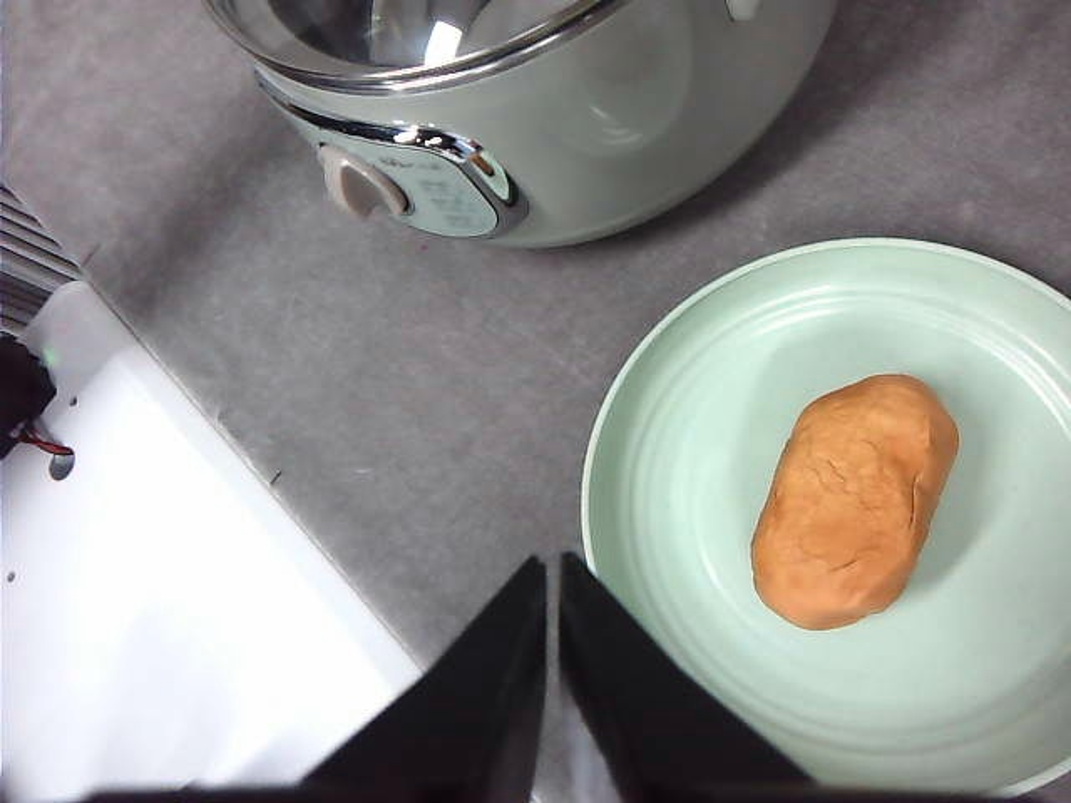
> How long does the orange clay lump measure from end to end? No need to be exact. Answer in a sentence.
The actual length of the orange clay lump is close to 89 mm.
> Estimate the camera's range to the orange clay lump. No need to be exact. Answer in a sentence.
The orange clay lump is at a depth of 240 mm.
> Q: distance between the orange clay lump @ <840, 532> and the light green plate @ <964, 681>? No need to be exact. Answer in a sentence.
A straight line from the orange clay lump @ <840, 532> to the light green plate @ <964, 681> would be 76 mm long.
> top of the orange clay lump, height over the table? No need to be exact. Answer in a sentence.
Measured up from the table, the highest point of the orange clay lump is at 57 mm.
